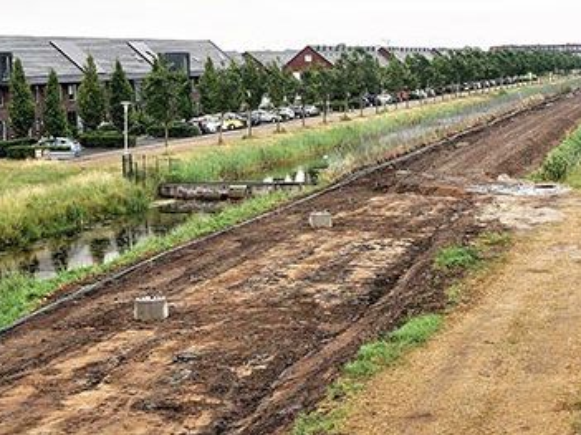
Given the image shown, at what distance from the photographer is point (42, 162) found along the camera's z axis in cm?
4687

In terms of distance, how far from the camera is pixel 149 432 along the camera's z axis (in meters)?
12.9

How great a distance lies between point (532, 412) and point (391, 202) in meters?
21.6

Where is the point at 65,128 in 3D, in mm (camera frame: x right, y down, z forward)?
(-11504, -4573, 55131)

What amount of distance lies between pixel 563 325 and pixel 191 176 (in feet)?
91.6

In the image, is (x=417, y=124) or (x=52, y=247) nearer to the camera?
(x=52, y=247)

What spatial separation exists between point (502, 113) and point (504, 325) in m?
59.3

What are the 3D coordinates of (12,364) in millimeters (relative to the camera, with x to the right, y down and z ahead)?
(-4181, 2225, 16188)

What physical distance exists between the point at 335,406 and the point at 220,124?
47567 mm

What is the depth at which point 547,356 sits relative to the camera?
14294 millimetres

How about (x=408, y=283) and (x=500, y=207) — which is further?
(x=500, y=207)

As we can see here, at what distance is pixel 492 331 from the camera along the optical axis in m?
15.8

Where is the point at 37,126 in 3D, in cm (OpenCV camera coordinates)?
(-1470, -529, 6271)

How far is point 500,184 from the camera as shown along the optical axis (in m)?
36.2

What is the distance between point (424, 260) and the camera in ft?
73.9

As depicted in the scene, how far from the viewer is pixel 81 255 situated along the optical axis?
2982 centimetres

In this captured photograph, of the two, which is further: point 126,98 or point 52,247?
point 126,98

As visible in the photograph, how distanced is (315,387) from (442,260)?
27.2 ft

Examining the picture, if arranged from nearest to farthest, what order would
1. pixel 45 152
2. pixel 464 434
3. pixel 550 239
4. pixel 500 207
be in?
pixel 464 434
pixel 550 239
pixel 500 207
pixel 45 152

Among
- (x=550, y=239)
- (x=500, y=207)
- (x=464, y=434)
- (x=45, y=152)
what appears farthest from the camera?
(x=45, y=152)

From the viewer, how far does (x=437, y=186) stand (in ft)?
118

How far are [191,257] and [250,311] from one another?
6282 millimetres

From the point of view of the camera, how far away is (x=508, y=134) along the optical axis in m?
57.6
